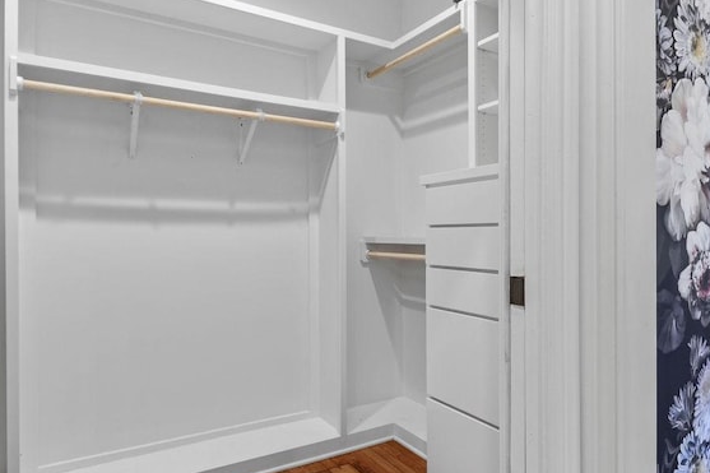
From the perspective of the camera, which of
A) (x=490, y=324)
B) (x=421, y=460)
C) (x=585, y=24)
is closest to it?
(x=585, y=24)

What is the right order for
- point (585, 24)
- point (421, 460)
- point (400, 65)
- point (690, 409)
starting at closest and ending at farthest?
point (585, 24), point (690, 409), point (421, 460), point (400, 65)

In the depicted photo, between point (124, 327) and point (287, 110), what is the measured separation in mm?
1215

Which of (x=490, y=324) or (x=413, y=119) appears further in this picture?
(x=413, y=119)

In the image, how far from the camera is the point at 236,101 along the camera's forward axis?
212 centimetres

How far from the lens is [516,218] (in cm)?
110

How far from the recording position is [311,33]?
2.31 meters

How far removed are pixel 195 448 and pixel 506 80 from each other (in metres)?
2.00

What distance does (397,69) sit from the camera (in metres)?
2.81

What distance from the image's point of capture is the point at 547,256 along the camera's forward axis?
1014 mm

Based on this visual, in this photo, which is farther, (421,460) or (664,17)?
(421,460)

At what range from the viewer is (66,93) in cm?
177

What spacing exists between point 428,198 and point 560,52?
34.6 inches

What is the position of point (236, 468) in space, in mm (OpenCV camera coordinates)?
(-507, 993, 2039)

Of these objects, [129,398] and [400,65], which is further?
[400,65]

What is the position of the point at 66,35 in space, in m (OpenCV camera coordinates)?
(-1.18, -0.83, 1.99)

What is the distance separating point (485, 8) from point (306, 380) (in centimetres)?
196

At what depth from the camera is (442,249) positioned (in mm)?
1762

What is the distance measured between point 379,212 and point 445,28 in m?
1.02

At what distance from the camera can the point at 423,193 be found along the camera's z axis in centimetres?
271

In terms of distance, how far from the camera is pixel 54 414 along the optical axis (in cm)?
193

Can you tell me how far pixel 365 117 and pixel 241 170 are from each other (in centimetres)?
81

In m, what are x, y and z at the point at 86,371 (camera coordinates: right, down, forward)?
(-1.13, 0.57, 2.00)
